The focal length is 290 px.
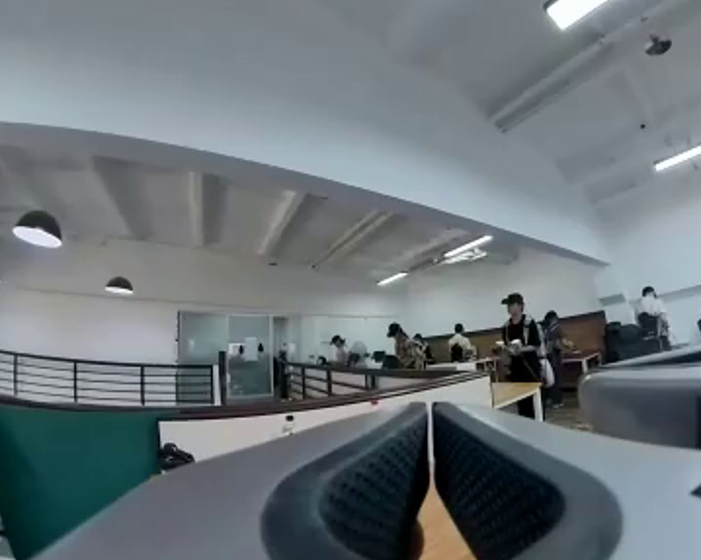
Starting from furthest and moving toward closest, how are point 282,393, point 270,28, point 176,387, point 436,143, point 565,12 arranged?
point 282,393
point 176,387
point 436,143
point 270,28
point 565,12

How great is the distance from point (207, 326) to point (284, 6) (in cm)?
562.8

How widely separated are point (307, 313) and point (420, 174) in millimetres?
4625

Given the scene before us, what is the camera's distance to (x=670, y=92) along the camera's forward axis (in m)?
1.546

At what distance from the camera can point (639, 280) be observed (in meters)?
3.018

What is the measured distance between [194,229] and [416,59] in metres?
4.704

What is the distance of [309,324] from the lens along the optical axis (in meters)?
5.996

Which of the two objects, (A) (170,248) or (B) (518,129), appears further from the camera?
(A) (170,248)

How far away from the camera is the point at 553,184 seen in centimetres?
294.1

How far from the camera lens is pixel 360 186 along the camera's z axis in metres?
1.681

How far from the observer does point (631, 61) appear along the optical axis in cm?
147.5

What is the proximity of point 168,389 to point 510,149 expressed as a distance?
267.46 inches

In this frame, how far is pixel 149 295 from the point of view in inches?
212.48

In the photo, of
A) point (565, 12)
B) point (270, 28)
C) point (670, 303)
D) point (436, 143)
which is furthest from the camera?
point (670, 303)

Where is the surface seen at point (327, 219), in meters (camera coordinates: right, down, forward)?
(-0.415, -1.027, 5.016)

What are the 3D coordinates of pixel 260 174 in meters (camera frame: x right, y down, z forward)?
(-0.493, -0.553, 1.532)

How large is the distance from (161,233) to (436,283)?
5.367 m

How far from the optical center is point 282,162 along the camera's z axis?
150.1 cm

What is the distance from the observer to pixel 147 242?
549.2 cm

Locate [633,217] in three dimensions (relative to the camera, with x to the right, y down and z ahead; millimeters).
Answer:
(4202, -914, 3071)

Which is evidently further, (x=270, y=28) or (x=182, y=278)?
(x=182, y=278)

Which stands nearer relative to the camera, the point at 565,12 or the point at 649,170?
the point at 565,12

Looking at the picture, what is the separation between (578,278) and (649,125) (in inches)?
105.06
